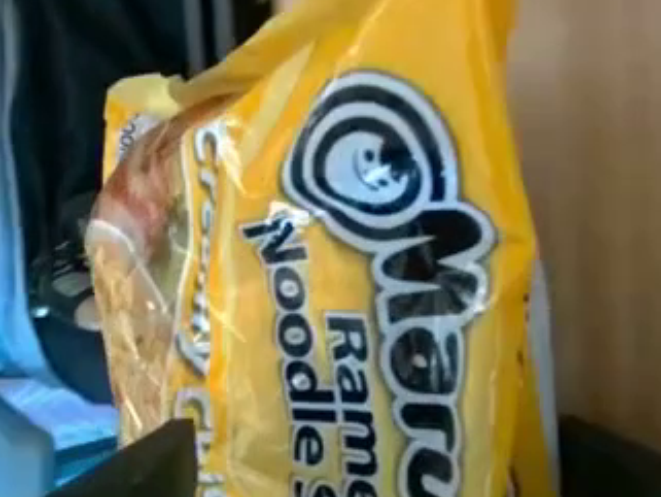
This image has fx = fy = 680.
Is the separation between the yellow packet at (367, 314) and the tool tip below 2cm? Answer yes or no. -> No
